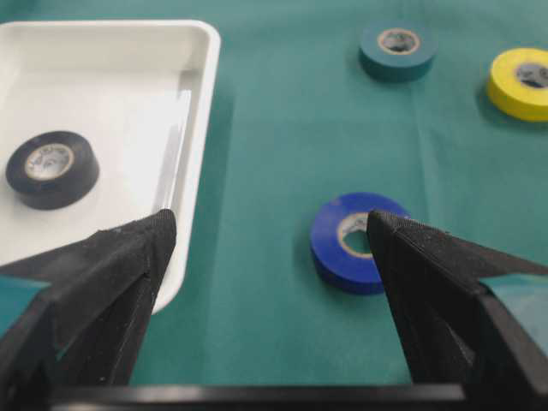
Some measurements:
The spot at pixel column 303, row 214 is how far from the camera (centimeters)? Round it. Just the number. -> 42
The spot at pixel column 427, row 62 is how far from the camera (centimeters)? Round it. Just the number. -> 49
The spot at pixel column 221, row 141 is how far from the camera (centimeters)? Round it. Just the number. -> 47
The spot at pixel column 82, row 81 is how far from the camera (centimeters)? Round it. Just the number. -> 52
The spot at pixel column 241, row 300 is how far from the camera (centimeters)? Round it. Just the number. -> 38
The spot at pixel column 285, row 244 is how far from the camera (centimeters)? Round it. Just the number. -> 40
